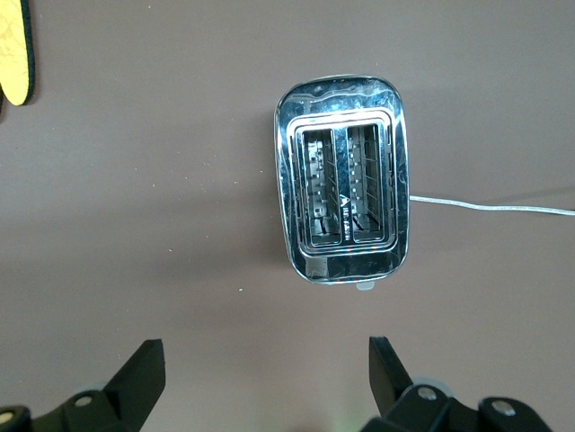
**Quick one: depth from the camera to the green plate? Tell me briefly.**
No green plate in view, so I can't say.

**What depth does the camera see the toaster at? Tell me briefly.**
I'd say 409 mm.

